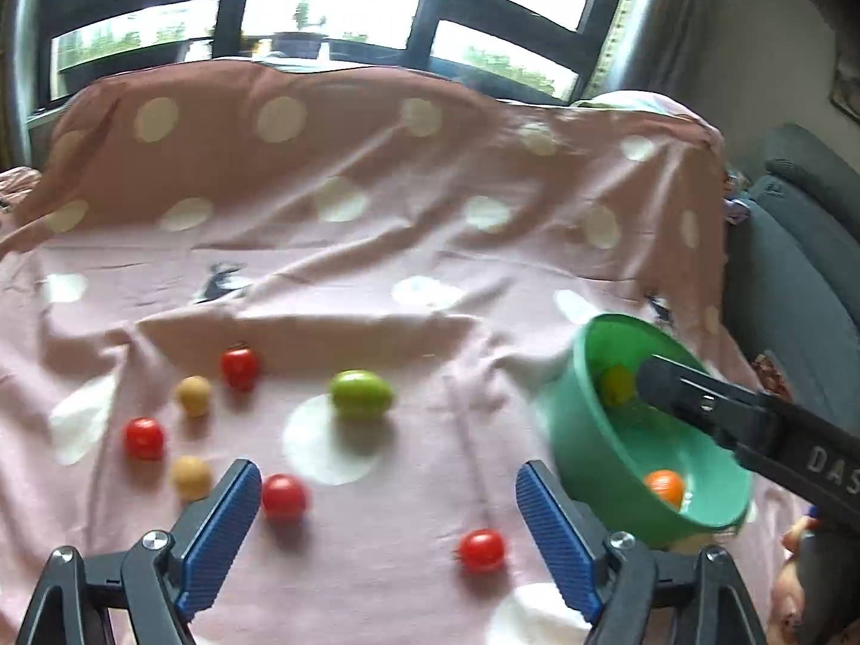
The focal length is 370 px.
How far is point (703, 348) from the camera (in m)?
0.454
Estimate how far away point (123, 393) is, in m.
0.197
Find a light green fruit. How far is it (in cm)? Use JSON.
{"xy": [360, 395], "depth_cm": 23.7}
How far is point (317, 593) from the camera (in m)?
0.170
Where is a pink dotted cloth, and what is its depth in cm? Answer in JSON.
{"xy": [426, 233], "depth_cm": 42.1}
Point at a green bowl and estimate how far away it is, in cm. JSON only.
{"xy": [603, 449], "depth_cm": 18.7}
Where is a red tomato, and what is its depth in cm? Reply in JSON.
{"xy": [143, 435], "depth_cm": 18.5}
